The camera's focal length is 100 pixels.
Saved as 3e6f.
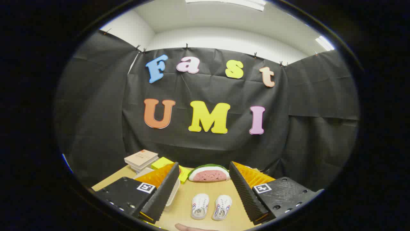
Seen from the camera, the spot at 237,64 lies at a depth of 35.5 inches.
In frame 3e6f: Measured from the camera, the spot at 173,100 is 35.4 inches away.
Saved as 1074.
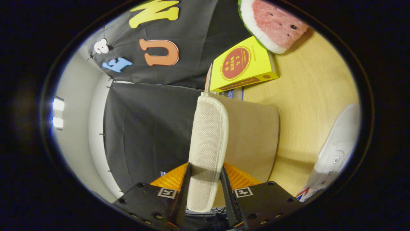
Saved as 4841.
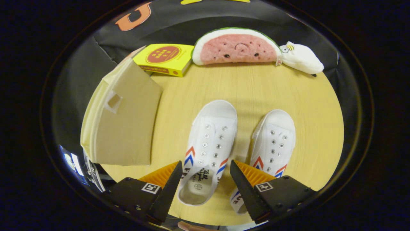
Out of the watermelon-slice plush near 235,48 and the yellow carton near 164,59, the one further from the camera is the yellow carton.
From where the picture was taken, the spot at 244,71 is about 10.6 inches away.
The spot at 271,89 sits 8.9 inches from the camera.
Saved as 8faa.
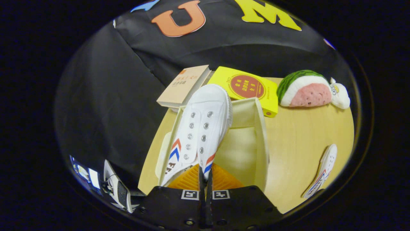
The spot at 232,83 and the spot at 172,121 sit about 13.8 inches from each other.
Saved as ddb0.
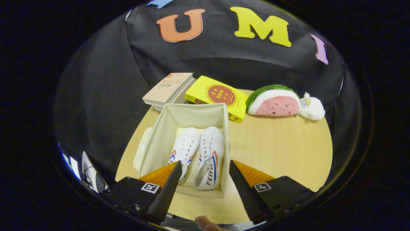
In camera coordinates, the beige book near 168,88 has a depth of 17.8 inches.
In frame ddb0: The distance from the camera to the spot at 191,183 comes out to 10.3 inches.
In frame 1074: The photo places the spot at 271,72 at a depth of 6.7 inches.
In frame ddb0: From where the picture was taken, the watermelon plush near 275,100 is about 13.8 inches away.
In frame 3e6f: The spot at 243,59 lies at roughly 35.7 inches from the camera.
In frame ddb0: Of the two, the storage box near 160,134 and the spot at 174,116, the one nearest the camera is the storage box near 160,134.
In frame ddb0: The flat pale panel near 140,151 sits 14.0 inches from the camera.
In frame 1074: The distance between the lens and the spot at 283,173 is 5.2 inches.
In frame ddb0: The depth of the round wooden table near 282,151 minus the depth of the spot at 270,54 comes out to -3.2 inches.
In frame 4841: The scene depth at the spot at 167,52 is 11.5 inches.
